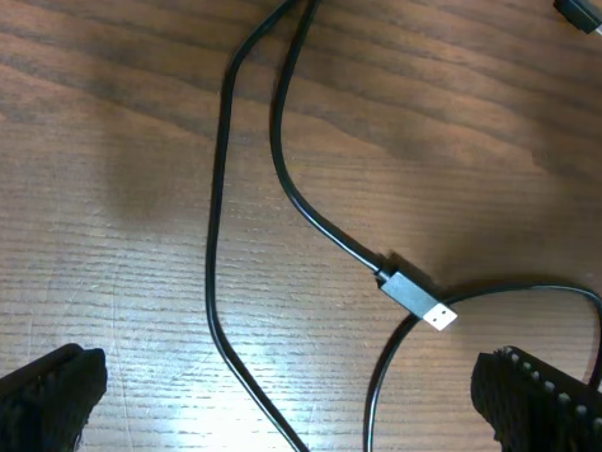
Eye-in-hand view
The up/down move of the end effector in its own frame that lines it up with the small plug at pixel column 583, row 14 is 76 mm up.
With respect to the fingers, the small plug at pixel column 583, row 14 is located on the right.
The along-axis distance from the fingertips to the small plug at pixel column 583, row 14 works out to 149 mm.
